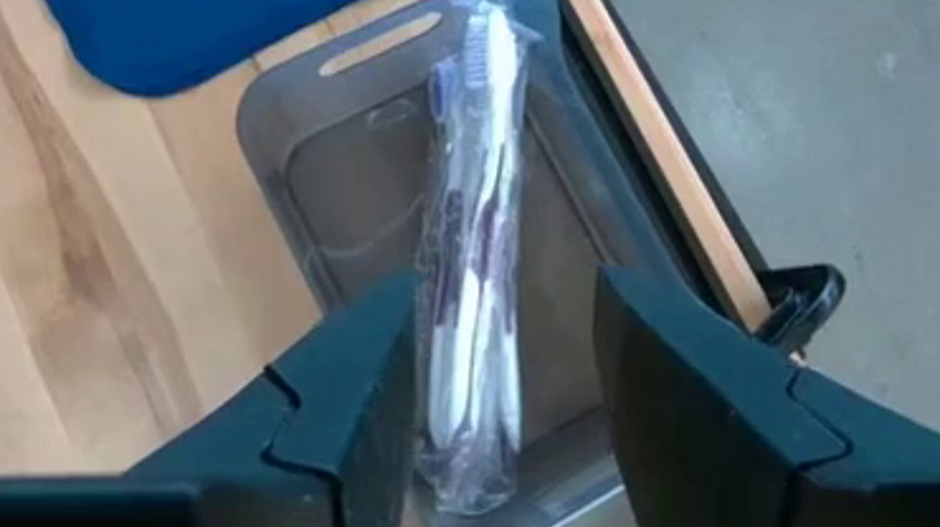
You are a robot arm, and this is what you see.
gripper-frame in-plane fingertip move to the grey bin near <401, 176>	left: 31 millimeters / down: 85 millimeters
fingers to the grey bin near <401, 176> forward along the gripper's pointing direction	267 millimeters
